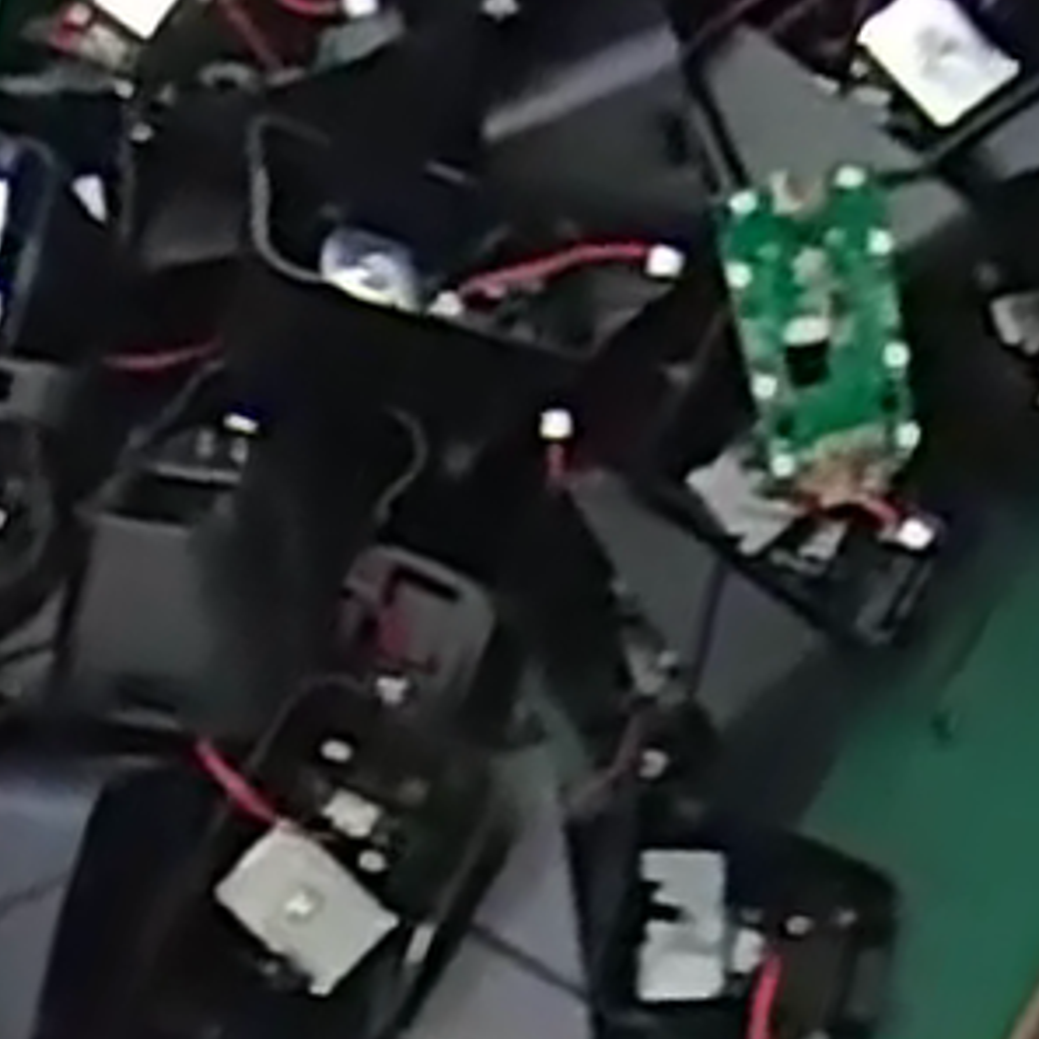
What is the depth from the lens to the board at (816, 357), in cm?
47.3
